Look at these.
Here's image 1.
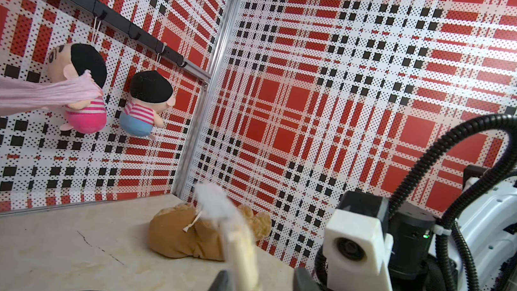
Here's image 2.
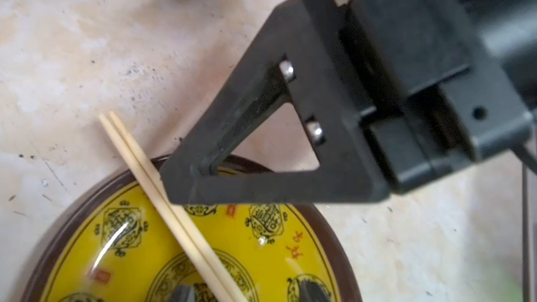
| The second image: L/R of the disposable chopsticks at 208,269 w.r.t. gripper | left |
